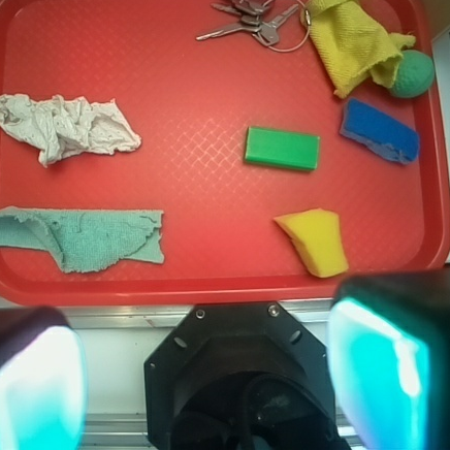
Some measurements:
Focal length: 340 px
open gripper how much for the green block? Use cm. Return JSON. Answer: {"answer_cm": 3.1}
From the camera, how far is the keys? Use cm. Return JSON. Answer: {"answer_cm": 30.2}
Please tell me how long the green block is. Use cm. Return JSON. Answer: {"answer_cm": 6.2}
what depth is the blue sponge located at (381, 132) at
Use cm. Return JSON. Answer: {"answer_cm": 27.8}
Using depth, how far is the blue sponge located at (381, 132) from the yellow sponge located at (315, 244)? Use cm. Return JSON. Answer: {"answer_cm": 11.0}
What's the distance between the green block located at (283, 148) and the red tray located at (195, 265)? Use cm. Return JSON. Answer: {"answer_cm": 12.3}
